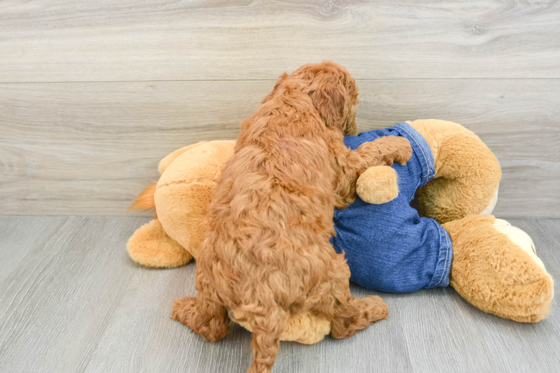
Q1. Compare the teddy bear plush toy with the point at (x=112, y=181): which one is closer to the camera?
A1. the teddy bear plush toy

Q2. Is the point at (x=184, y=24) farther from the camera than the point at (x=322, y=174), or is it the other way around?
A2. the point at (x=184, y=24)

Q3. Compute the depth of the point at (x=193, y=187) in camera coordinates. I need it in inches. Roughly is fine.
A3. about 24 inches

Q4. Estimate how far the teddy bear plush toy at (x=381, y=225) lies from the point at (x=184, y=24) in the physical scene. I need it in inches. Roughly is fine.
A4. about 13 inches

